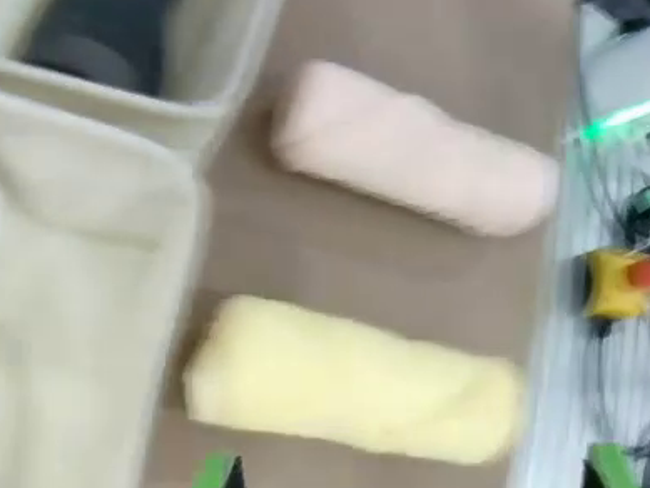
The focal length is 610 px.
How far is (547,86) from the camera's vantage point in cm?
55.3

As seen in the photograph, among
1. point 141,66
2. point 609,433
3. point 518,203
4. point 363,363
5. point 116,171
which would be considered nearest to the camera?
point 116,171

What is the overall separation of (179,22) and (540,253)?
35.7 centimetres

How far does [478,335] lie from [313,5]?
0.299 m

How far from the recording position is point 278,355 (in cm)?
33.6

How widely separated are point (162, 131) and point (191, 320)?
0.444 feet

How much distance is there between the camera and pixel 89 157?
0.276 metres

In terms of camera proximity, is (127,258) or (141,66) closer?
(141,66)

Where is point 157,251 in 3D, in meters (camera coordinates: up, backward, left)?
(-0.004, -0.371, 0.105)

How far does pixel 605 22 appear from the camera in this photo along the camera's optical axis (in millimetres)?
826

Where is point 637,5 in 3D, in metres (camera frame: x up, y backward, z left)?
(0.855, -1.793, -1.049)

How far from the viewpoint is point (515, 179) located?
16.93 inches

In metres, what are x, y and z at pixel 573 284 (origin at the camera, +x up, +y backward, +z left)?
(-0.049, -0.722, -0.315)

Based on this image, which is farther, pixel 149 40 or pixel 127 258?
pixel 127 258

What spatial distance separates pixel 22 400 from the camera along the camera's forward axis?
333 mm

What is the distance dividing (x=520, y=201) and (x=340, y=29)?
0.199 metres

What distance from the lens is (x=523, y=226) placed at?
0.453 metres

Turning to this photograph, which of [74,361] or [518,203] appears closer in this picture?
[74,361]

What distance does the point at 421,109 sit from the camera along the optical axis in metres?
0.408

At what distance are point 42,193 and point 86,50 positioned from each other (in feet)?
0.273

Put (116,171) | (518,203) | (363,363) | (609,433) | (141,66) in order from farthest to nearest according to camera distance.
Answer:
(609,433) > (518,203) > (363,363) > (141,66) > (116,171)

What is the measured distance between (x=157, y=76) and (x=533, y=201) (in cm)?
28.2

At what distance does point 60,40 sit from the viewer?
30.8 cm
